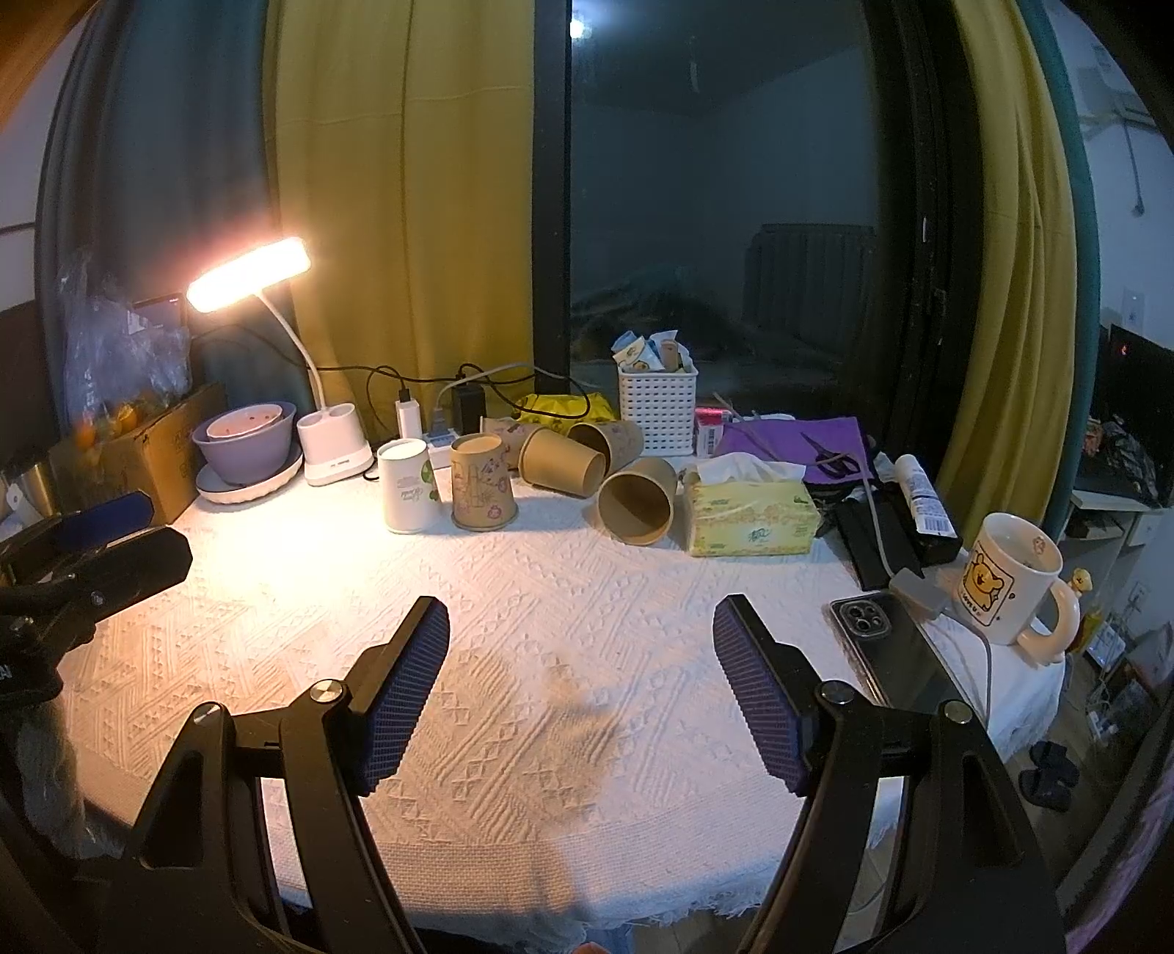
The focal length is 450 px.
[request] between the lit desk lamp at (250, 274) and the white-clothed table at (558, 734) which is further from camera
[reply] I think the lit desk lamp.
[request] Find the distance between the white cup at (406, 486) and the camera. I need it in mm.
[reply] Its depth is about 430mm.
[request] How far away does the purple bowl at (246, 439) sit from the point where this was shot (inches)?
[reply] Looks like 17.7in.
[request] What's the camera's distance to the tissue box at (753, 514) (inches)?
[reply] Close to 15.0in.
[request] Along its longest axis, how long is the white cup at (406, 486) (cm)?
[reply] 10.1cm or so.
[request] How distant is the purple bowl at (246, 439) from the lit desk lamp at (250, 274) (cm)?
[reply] Around 20.9cm.
